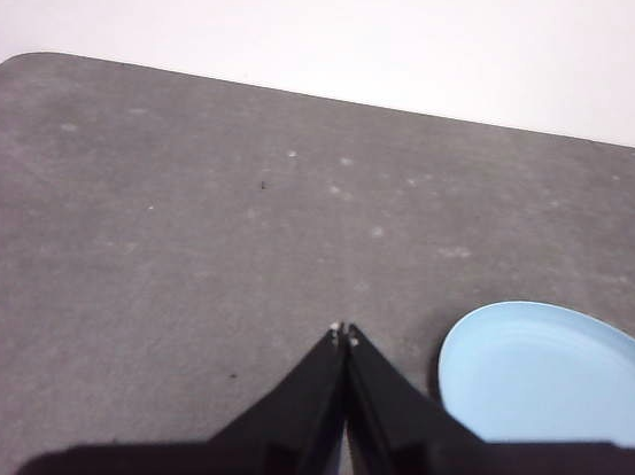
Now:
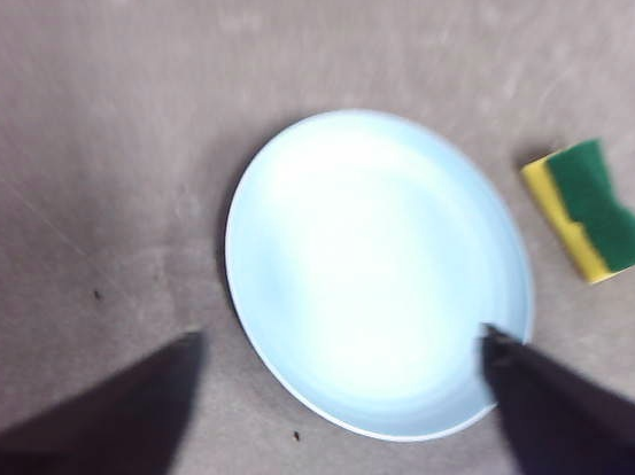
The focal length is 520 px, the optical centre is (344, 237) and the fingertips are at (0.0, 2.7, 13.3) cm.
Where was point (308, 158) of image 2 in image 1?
[506, 331]
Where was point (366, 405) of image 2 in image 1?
out of view
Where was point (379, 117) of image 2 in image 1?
[567, 310]
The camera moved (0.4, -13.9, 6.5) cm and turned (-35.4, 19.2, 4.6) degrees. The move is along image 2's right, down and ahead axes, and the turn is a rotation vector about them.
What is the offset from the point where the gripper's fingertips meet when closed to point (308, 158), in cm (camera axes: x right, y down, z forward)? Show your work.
In image 1: (506, 331)
Lens distortion: small
Without the rotation = (506, 331) rotated by (35.4, -19.2, -4.6) degrees = (321, -14)
Disparity in y = -14 - 158 = -172 px
Pixels from centre = -14 - 237 = -251 px
Depth = (focal length × move down - pixels from centre × move ahead) / disparity = (520 × (-13.9) - (-251) × 6.5) / (-172) = (-7228 - (-1631.5)) / (-172) = -5596.5 / (-172) = 32.5 cm
Right of the camera = (x - centre x) × depth / focal length = (308 - 344) × 32.5 / 520 = -2.2 cm
Down from the camera = (y - centre y) × depth / focal length = (158 - 237) × 32.5 / 520 = -4.9 cm
From the fingertips = (right, down, depth) - fingertips = (-2.2, -4.9, 32.5) - (0.0, 2.7, 13.3) = (-2.2, -7.6, 19.2) cm
Between the fingers? no
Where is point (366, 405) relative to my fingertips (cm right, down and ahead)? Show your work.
In image 1: out of view, so can't triangulate
Depth ≈ 28.6 cm
Right of the camera = (x - centre x) × depth / focal length = (366 - 344) × 28.6 / 520 = 1.2 cm
Down from the camera = (y - centre y) × depth / focal length = (405 - 237) × 28.6 / 520 = 9.2 cm
From the fingertips = (right, down, depth) - fingertips = (1.2, 9.2, 28.6) - (0.0, 2.7, 13.3) = (1.2, 6.5, 15.3) cm
Between the fingers? no
